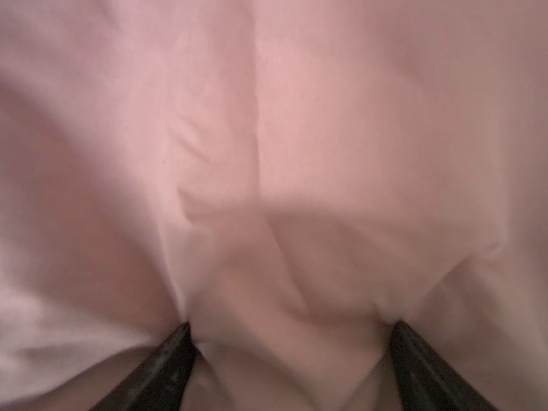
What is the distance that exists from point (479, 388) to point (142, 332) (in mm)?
137

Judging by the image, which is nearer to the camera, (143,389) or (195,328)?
(143,389)

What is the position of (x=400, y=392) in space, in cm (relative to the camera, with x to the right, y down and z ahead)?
(4.8, 6.6, 8.4)

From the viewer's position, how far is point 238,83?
8.9 cm

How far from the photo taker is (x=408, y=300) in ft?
0.295

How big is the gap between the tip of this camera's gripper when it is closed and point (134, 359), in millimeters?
63

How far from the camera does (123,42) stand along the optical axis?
9.4 centimetres

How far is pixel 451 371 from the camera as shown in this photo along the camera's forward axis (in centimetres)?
6.4

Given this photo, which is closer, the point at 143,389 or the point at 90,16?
the point at 143,389

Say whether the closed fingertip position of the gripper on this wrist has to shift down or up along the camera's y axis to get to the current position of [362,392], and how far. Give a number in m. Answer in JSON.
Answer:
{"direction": "down", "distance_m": 0.019}

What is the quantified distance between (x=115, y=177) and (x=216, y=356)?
0.242ft

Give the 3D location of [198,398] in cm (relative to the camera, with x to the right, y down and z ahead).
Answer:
(-2.8, 6.9, 9.2)

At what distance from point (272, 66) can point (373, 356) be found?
0.114 m

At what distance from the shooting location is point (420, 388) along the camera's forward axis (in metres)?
0.071

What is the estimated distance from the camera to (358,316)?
91mm

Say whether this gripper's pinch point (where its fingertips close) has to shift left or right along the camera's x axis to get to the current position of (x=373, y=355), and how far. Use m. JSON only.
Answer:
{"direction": "right", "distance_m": 0.032}

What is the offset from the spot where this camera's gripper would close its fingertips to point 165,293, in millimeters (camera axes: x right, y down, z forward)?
(-51, -16, 4)

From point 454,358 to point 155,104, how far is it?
0.492 feet

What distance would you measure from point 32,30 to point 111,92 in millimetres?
36

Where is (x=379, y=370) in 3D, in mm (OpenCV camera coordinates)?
(42, 61, 89)

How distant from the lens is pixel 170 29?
93 millimetres

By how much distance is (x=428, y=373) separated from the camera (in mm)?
66

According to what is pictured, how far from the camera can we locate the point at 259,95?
8.9 centimetres

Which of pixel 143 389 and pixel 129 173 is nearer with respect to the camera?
pixel 143 389

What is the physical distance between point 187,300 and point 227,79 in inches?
3.23
